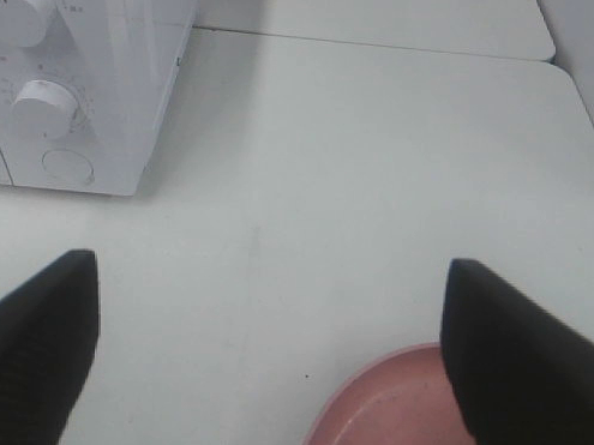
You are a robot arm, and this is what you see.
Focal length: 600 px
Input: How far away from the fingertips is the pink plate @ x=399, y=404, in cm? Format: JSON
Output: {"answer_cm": 28.8}
